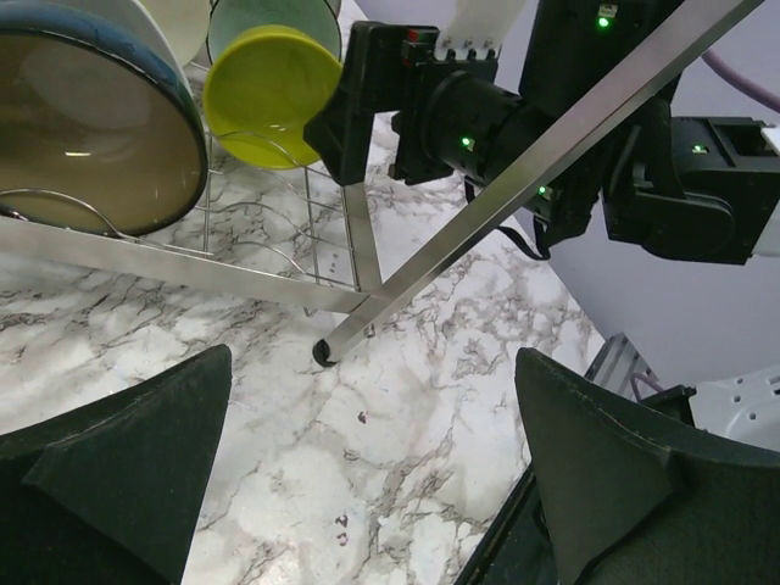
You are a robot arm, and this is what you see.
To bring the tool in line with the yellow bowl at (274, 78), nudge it left.
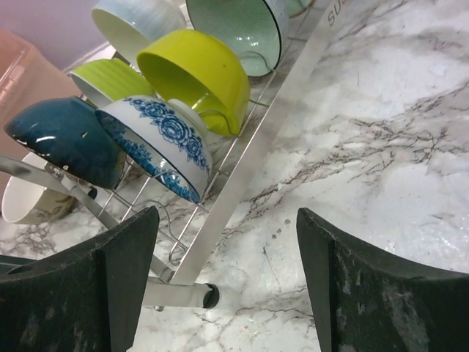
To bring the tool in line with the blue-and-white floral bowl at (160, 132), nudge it left.
